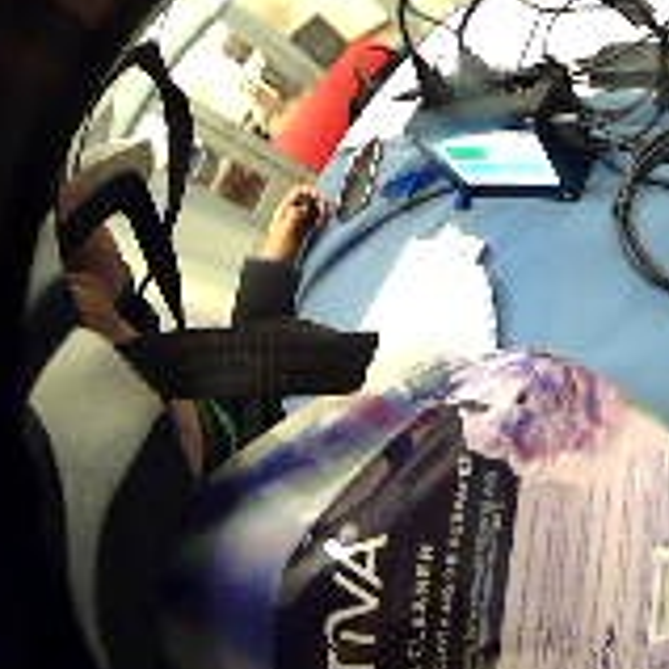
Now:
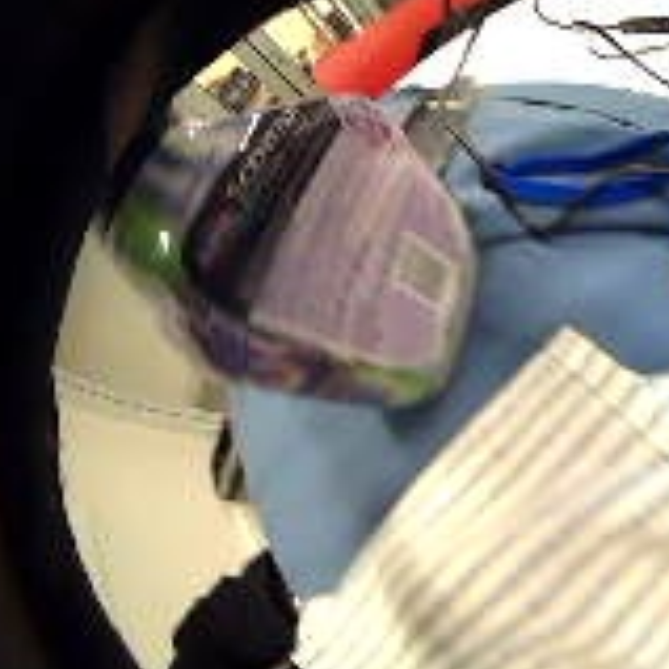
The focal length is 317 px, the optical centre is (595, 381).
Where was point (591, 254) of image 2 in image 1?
[426, 208]
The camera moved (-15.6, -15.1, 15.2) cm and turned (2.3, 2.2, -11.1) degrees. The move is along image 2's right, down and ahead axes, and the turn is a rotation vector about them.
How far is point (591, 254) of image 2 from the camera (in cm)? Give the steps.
In image 1: (426, 208)
Lens distortion: too large to triangulate
Depth ~ 14.6 cm
